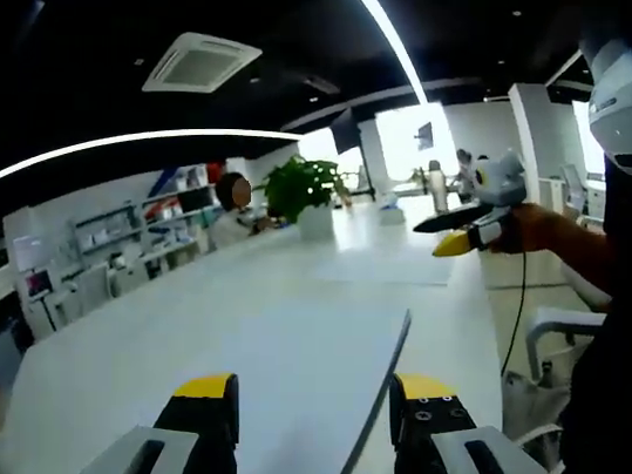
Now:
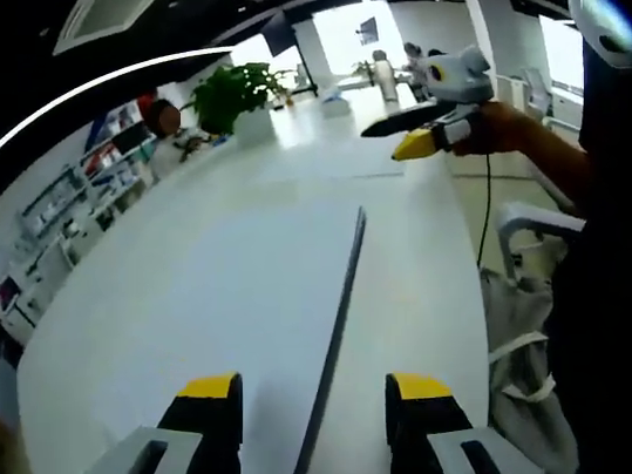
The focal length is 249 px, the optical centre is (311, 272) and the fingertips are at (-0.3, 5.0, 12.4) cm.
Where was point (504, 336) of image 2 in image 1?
[520, 430]
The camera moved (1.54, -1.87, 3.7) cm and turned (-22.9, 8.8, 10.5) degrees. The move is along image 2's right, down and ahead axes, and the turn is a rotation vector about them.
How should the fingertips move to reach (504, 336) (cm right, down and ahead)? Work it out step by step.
Match in image 1: (520, 430)
Lens distortion: too large to triangulate
Estimated depth ≈ 22.1 cm
Right of the camera ≈ 22.9 cm
Down from the camera ≈ 7.6 cm
From the fingertips = (right, down, depth) − fingertips = (22.9, 7.6, 22.1) − (-0.3, 5.0, 12.4) = (23.2, 2.6, 9.7) cm
Between the fingers? no
